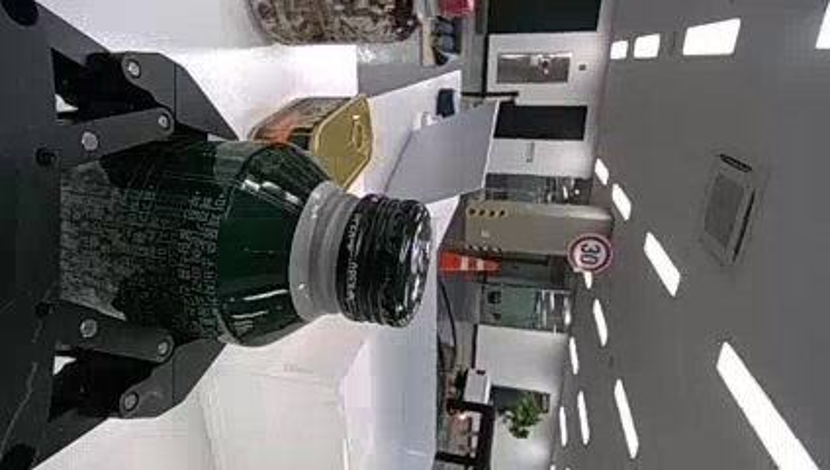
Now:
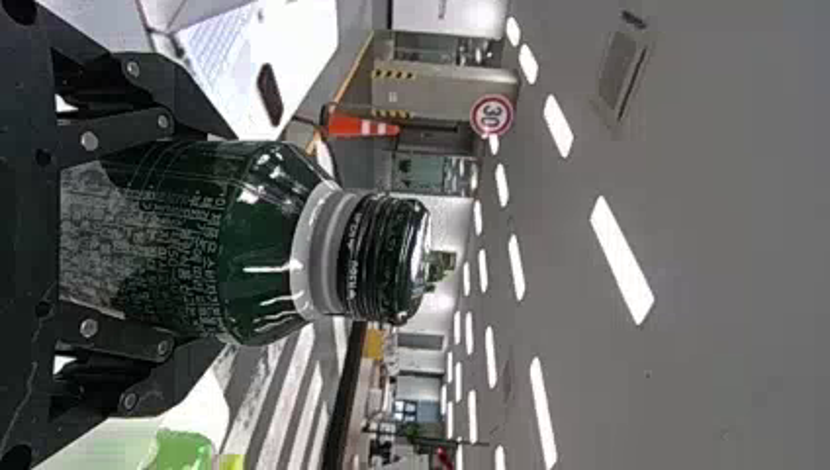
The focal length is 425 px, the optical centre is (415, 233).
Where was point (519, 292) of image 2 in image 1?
[632, 448]
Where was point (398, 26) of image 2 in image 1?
[489, 170]
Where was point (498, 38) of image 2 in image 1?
[586, 177]
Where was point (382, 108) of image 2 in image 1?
[475, 243]
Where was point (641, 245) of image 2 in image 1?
[789, 404]
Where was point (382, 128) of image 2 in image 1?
[481, 264]
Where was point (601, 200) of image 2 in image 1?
[728, 348]
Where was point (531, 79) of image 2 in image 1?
[625, 215]
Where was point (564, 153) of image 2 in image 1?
[672, 292]
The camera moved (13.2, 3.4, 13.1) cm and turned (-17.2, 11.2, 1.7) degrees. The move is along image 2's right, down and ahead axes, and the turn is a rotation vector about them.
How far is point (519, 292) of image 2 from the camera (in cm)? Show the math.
In image 1: (632, 448)
Lens distortion: small
Corrected for the turn = (632, 448) rotated by (17.2, -11.2, -1.7) degrees = (525, 291)
Parallax in x = 525 - 519 = 6 px, too small to triangulate
Depth ≈ 647.2 cm
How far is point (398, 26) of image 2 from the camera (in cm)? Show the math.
In image 1: (489, 170)
Lens distortion: small
Corrected for the turn = (489, 170) rotated by (17.2, -11.2, -1.7) degrees = (404, 30)
Parallax in x = 404 - 398 = 6 px, too small to triangulate
Depth ≈ 963.3 cm
